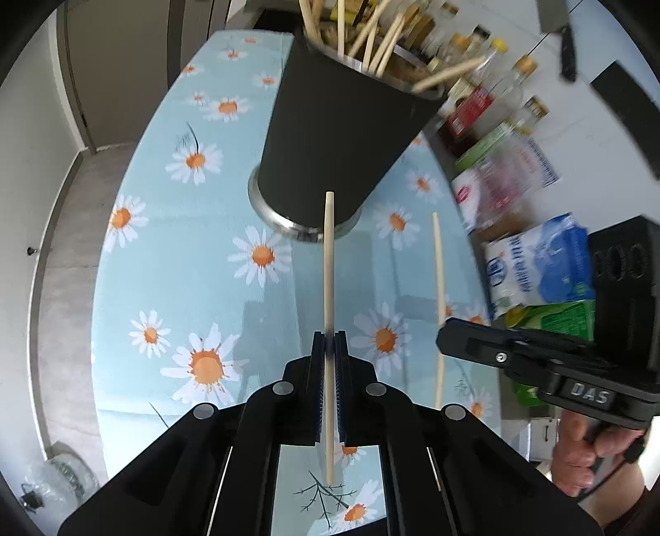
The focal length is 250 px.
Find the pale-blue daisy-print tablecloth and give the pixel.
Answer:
[173, 264]

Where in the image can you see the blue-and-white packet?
[536,264]

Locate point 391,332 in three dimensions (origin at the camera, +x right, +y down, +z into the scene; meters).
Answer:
(0.057, 0.053, 0.233)

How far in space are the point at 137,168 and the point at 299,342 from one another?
0.246 m

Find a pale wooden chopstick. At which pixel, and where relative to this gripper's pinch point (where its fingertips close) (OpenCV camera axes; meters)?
[328, 289], offset (-0.001, -0.028, 0.002)

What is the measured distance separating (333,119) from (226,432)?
0.152 metres

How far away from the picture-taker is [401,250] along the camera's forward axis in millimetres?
269

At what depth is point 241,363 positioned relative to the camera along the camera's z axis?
0.179 meters

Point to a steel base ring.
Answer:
[291,229]

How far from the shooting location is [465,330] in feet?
0.415

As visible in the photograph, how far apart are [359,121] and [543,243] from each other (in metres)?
0.285

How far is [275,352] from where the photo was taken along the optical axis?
0.192 m

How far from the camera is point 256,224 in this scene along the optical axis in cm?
22.3

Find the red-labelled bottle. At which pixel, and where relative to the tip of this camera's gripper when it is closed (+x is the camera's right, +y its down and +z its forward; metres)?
(466, 116), offset (0.236, -0.315, 0.205)

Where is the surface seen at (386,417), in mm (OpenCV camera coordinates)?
(16, 42, 66)

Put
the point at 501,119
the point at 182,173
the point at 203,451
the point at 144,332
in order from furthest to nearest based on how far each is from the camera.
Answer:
the point at 501,119, the point at 182,173, the point at 144,332, the point at 203,451

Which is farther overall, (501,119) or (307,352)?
(501,119)

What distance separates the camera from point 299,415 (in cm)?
7.3

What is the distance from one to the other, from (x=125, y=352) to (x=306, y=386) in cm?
16.8

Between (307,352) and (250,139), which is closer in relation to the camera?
(307,352)

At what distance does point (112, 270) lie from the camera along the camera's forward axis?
161mm

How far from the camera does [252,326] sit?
7.57 inches
